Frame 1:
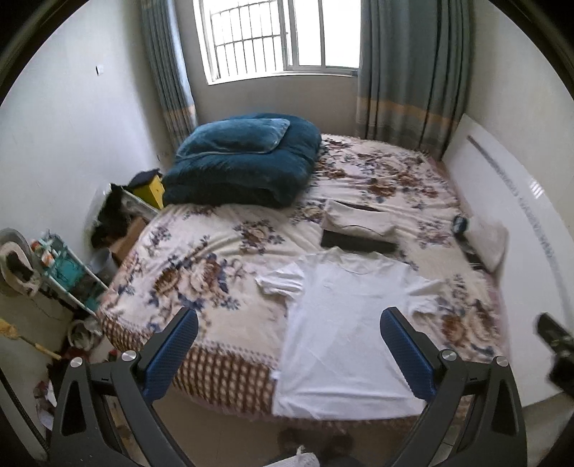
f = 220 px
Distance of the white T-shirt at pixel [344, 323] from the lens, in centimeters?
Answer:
around 76 centimetres
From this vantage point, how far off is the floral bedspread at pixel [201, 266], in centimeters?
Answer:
around 94 centimetres
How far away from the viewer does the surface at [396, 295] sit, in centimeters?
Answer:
around 81 centimetres
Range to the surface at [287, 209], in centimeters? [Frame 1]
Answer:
around 114 centimetres
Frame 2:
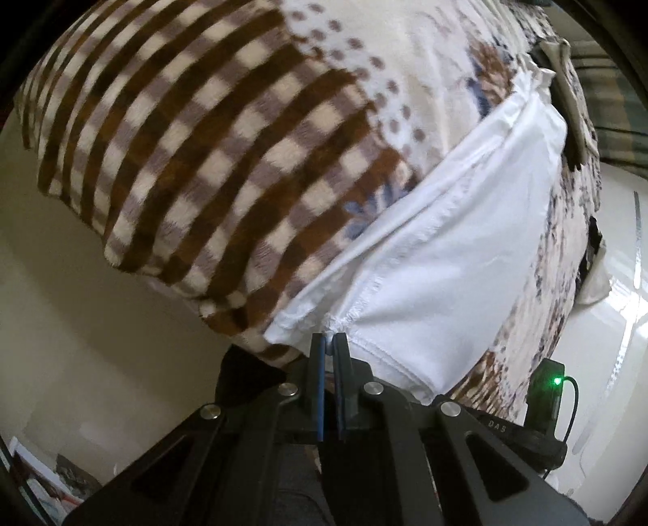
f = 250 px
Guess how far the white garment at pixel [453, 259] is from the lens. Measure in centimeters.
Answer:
around 17 centimetres
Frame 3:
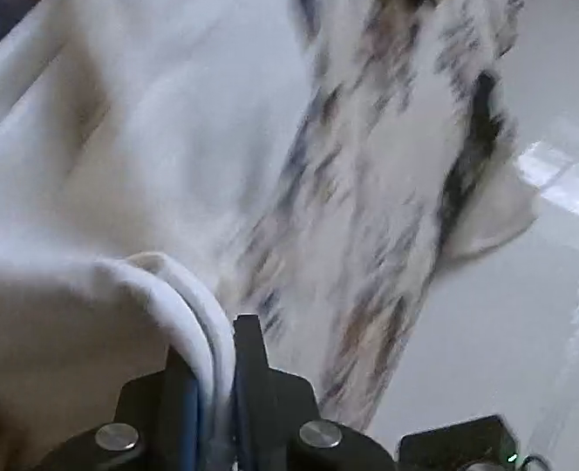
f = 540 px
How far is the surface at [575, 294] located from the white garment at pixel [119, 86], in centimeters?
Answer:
around 119 centimetres
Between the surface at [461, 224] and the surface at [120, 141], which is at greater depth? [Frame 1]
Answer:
the surface at [120, 141]
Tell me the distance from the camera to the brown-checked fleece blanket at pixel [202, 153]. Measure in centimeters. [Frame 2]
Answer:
around 10 centimetres
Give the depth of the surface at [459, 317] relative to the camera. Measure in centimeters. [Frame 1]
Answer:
around 71 centimetres
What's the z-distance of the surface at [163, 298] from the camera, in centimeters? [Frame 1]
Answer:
around 84 centimetres
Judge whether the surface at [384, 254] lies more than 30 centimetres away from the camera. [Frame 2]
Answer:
no
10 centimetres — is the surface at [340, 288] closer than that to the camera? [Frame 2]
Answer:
no
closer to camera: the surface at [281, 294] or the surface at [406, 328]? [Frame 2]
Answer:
the surface at [281, 294]
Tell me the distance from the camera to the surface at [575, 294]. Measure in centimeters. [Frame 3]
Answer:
around 111 centimetres
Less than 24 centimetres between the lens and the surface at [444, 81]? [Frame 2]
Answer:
yes
